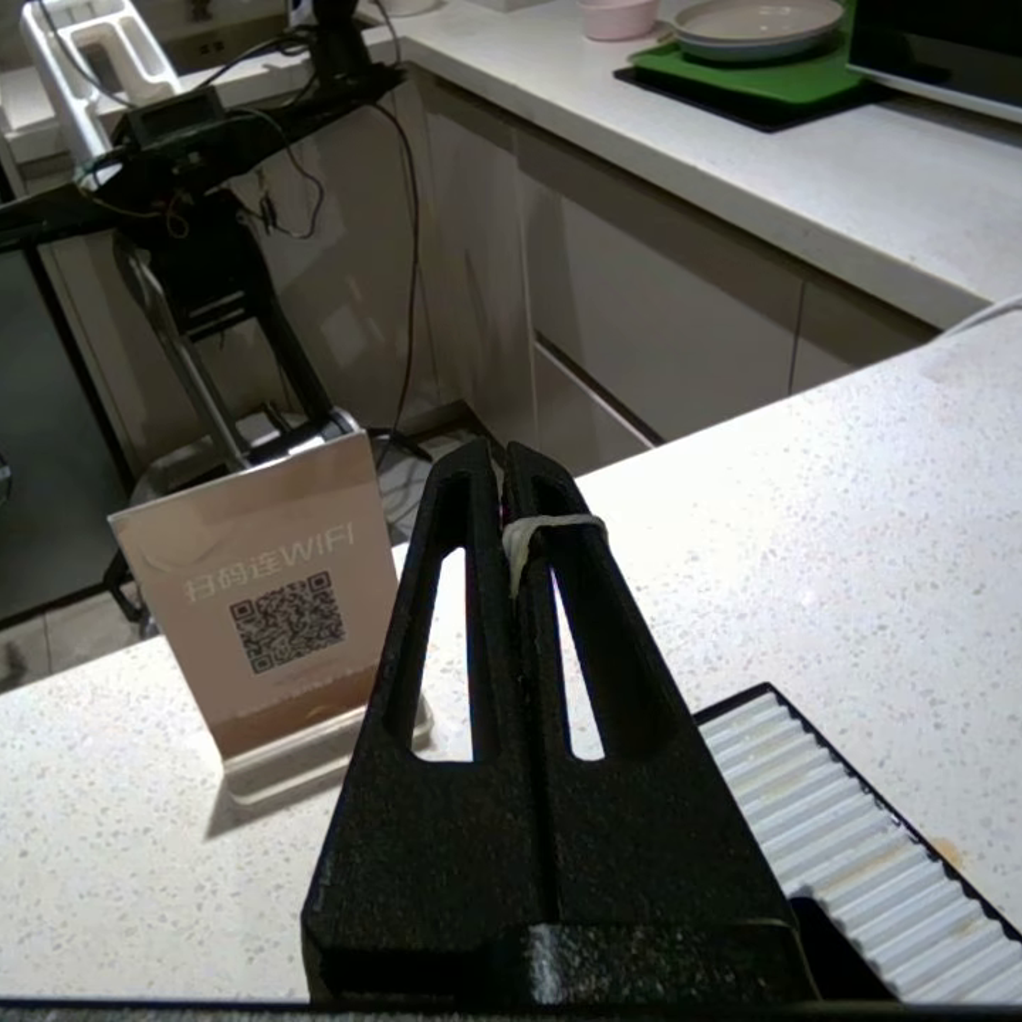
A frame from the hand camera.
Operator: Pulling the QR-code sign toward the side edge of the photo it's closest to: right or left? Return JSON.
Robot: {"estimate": "left"}
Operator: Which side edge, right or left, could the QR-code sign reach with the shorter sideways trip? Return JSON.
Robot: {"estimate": "left"}
